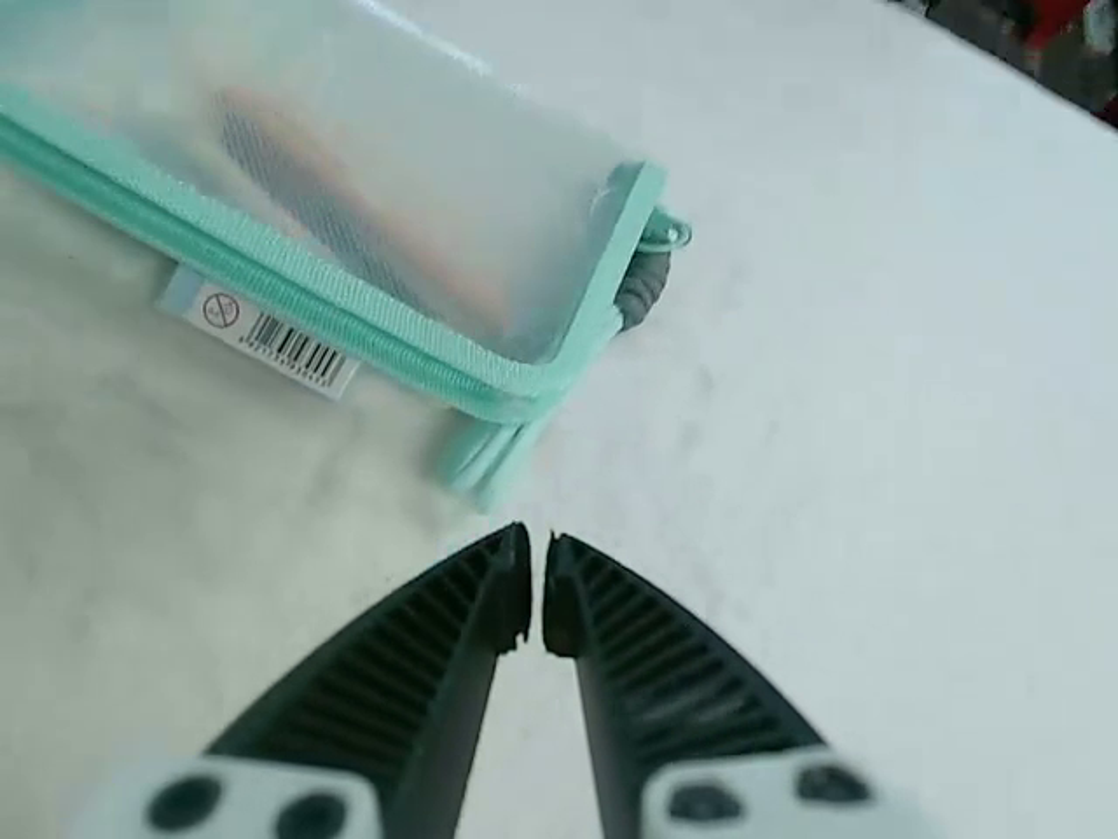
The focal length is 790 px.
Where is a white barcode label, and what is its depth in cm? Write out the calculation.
Position in the image: (215, 310)
Opposite edges: (247, 354), (268, 315)
Span in the image = √((268 − 247)² + (354 − 315)²) = 44 px
True span ≈ 1.3 cm
Distance = focal length × true span ÷ span in the image = 790 × 1.3 ÷ 44 = 23.3 cm
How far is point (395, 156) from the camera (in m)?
0.284
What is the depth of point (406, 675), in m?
0.097
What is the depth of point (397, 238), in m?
0.275
